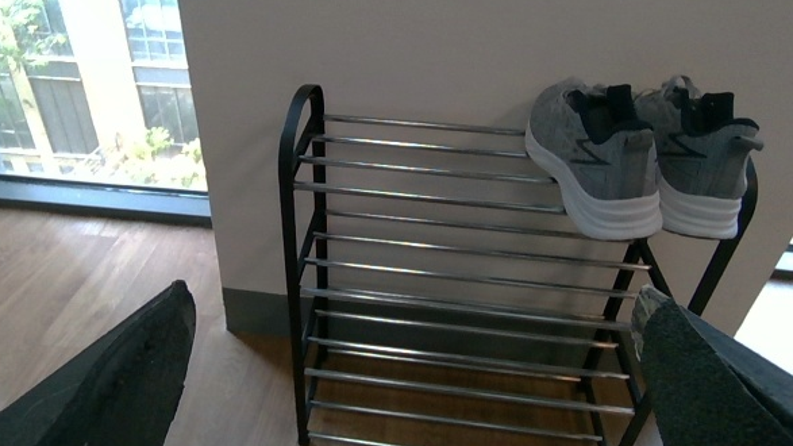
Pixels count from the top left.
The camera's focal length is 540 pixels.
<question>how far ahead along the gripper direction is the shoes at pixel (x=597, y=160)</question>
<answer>0.356 meters</answer>
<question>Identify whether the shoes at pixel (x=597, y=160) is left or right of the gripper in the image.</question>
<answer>right</answer>
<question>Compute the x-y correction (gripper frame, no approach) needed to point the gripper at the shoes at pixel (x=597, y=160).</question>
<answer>right 0.207 meters and down 0.153 meters</answer>
